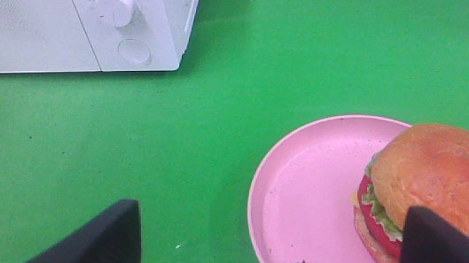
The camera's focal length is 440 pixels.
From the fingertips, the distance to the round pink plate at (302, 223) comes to 28 centimetres.
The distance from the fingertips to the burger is 23 centimetres.
